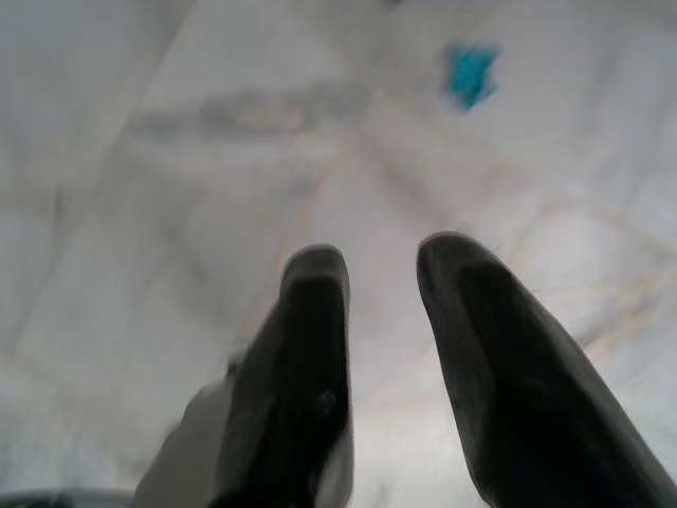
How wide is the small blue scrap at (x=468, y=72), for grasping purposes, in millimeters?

63 mm

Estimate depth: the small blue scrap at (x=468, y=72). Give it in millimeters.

607 mm

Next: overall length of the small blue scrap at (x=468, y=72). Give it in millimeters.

94 mm

